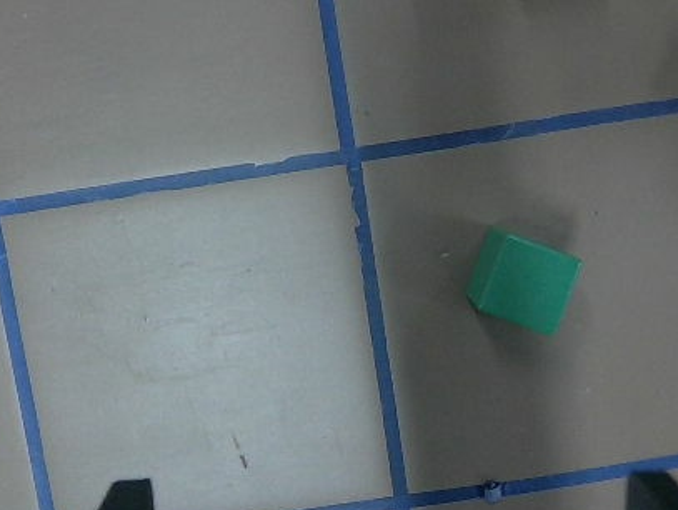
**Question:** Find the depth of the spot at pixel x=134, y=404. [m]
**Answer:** 0.528 metres

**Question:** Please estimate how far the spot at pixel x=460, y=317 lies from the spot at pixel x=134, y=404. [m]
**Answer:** 0.229 metres

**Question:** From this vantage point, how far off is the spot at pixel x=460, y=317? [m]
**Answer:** 0.521 metres

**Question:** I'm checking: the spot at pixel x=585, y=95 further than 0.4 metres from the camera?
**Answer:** yes

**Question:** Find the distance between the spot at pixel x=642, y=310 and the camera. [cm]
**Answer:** 52.1 centimetres

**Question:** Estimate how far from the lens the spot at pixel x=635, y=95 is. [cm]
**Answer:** 49.8 centimetres

